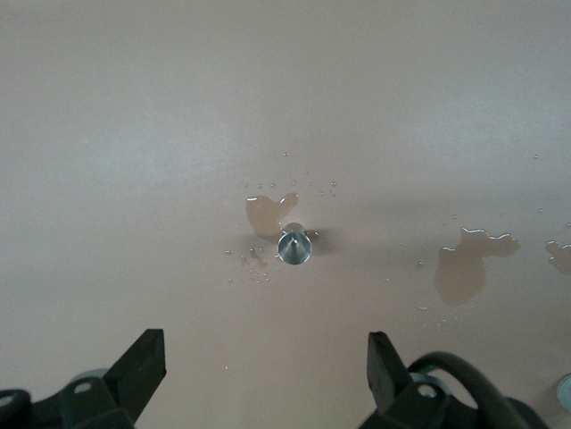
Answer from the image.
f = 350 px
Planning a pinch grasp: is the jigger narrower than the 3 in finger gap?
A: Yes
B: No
A
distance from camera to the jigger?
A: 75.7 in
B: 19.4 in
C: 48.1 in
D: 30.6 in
B
